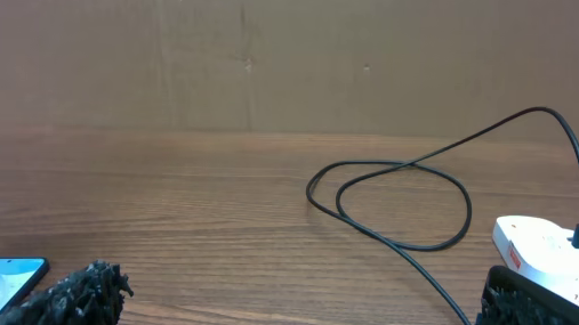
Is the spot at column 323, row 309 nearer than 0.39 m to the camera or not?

Yep

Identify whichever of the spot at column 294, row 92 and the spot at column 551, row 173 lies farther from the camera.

The spot at column 294, row 92

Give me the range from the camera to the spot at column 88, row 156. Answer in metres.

0.586 m

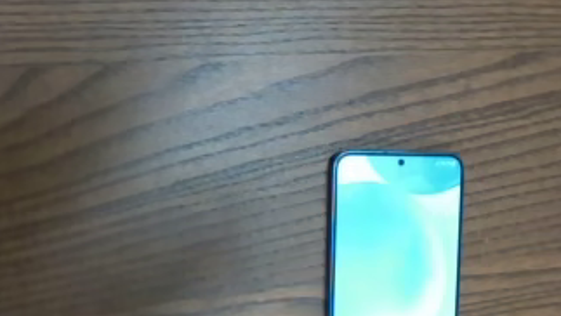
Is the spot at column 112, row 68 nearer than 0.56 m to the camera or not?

Yep

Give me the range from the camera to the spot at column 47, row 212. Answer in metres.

0.268 m

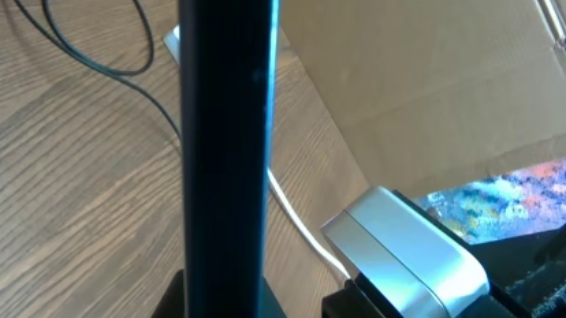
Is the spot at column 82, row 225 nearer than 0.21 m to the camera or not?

Nope

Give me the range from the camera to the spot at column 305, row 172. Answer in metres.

0.818 m

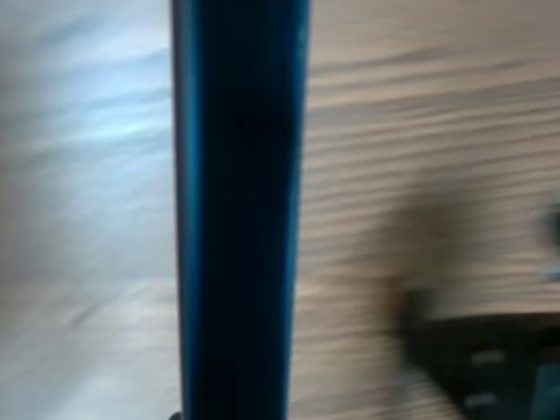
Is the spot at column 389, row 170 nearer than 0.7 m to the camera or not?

Yep

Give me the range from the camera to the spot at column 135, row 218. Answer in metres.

0.276 m

